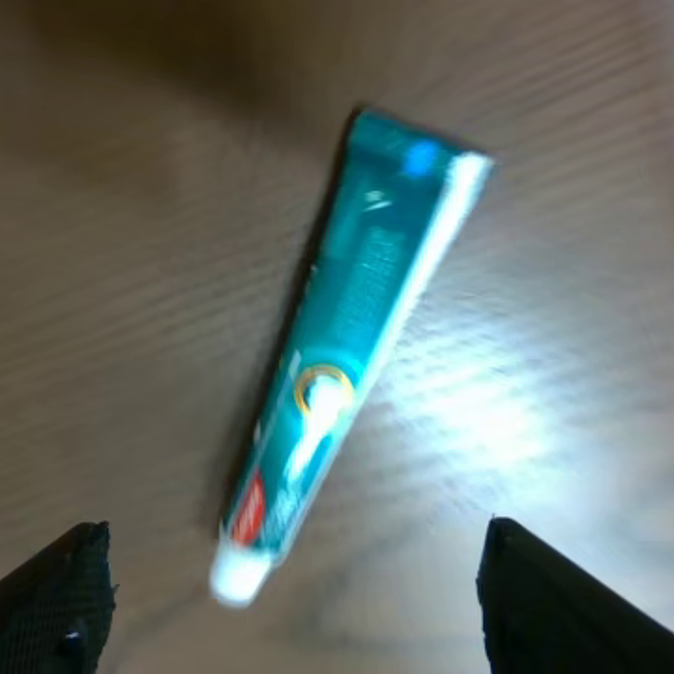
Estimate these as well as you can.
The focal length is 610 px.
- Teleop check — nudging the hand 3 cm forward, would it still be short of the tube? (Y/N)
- Y.
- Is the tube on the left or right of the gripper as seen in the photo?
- Right.
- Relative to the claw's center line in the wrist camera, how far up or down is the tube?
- Up: 4.4 cm.
